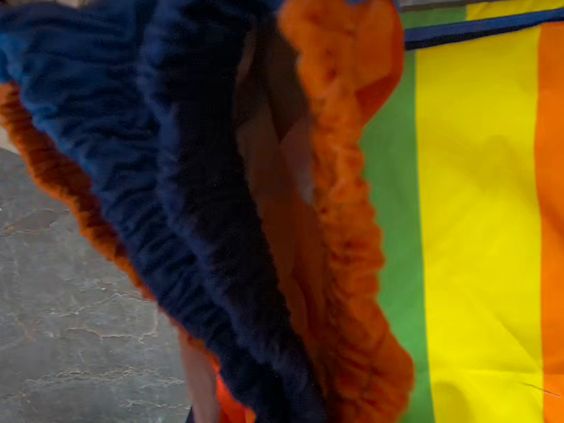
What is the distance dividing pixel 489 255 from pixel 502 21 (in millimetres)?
134

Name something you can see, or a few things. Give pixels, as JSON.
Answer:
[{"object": "blurred waistband", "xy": [222, 224]}]

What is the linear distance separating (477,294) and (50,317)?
372 mm

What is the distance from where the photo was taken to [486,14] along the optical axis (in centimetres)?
22.7

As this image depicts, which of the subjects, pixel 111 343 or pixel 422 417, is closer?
pixel 422 417

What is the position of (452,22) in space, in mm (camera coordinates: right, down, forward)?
(107, -110, 232)

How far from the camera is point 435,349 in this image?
9.78 inches

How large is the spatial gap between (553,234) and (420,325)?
98mm

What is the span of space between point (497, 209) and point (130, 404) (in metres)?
0.345

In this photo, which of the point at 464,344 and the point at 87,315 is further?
the point at 87,315

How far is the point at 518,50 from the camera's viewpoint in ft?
0.725

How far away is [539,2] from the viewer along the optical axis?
0.220m

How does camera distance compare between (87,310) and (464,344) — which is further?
(87,310)

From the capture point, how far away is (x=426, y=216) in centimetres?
24.2

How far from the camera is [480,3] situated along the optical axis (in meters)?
0.228

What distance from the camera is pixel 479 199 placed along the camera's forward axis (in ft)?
0.758

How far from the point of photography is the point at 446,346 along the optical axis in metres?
0.246

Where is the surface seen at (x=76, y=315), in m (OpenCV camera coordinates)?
(-0.192, 0.092, 0.340)
